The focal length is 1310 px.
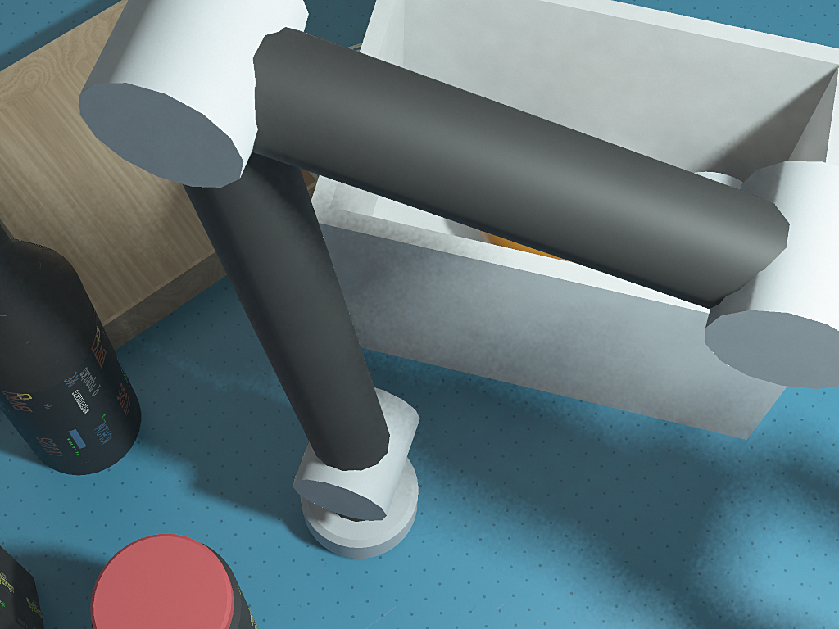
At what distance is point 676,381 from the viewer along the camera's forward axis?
0.83m

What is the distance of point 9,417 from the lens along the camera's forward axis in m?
0.79

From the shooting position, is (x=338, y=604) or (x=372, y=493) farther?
(x=338, y=604)

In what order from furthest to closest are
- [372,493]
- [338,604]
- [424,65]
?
1. [424,65]
2. [338,604]
3. [372,493]

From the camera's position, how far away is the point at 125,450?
0.87 m

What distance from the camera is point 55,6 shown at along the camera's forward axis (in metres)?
1.02

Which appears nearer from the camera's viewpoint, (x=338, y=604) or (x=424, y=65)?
(x=338, y=604)

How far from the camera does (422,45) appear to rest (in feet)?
2.94

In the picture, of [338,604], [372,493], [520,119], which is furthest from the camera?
[338,604]

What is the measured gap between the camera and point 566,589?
2.760ft

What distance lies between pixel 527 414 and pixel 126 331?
278 millimetres

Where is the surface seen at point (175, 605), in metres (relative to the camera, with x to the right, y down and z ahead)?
(-0.127, 0.152, 0.683)

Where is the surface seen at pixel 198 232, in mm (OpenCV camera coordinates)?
(-158, -59, 939)

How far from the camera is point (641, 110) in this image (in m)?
0.90

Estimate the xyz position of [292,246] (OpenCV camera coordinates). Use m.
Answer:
(-0.050, -0.027, 0.518)

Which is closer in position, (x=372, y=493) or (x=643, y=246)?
(x=643, y=246)

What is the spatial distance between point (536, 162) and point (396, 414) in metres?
0.34

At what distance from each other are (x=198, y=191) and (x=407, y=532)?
0.42 meters

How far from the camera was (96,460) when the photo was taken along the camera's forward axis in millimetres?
848

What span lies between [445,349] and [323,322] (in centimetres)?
30.3

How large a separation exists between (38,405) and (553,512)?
335mm

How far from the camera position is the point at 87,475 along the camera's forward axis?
2.839 ft

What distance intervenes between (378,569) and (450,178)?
0.46 metres
